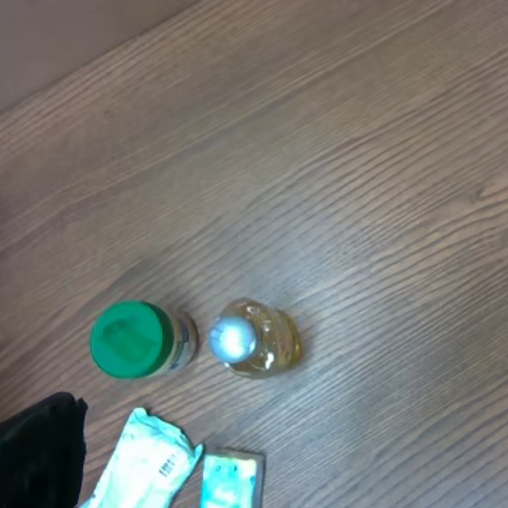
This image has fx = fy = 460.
### Range to the bottle at [141, 340]?
15.2 in

### Teleop here, how wide is the bottle at [141, 340] so I can set the jaws?
2.5 in

### The length of the bottle at [141, 340] is what?
3.8 in

